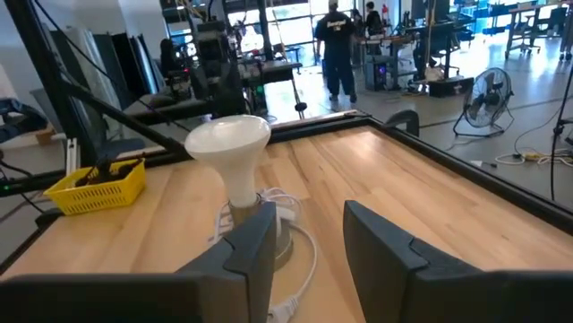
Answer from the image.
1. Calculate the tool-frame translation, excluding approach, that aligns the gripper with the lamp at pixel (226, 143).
left 2.8in, then down 1.1in
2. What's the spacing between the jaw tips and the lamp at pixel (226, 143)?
8.0in
